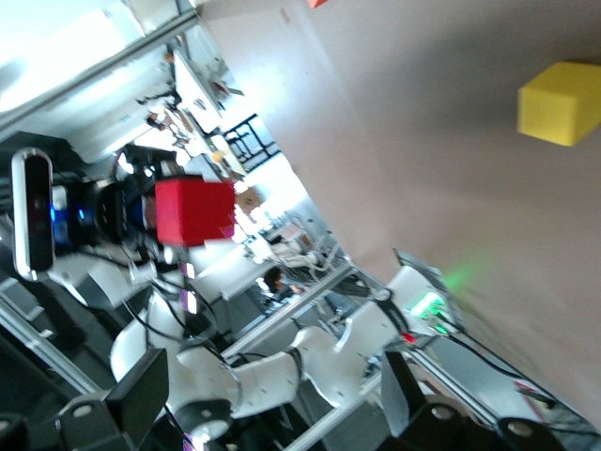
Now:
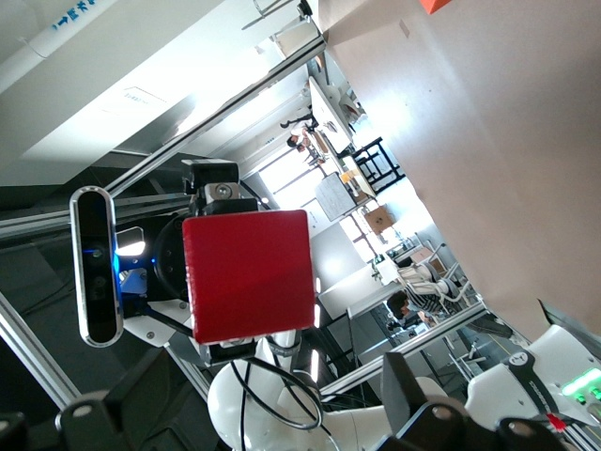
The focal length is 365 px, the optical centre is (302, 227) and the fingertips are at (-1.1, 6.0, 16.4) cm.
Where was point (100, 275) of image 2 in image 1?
[40, 220]
